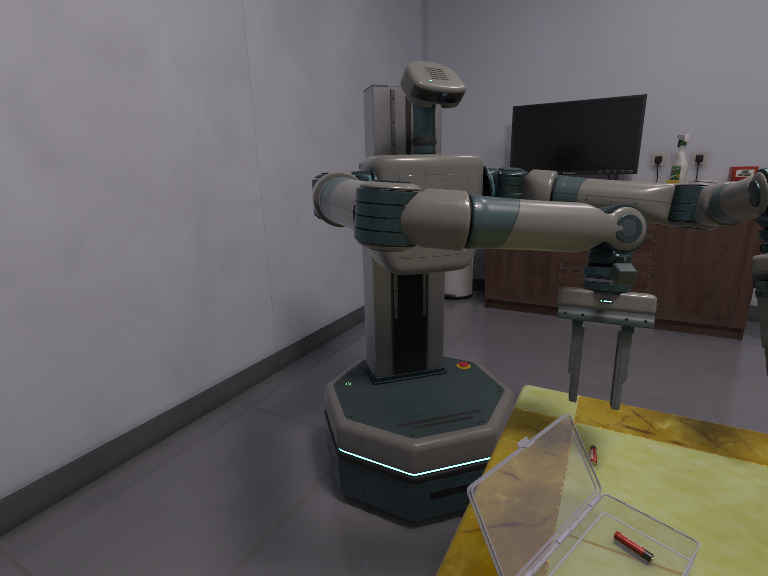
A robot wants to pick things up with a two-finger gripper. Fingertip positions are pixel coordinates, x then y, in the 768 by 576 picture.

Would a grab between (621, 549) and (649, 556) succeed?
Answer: No

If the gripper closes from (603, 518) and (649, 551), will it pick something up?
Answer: No

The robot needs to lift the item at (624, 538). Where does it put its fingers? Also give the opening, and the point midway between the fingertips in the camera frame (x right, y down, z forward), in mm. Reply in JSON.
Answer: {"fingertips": [[608, 534], [659, 568]], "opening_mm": 60, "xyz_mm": [305, 322, 523]}

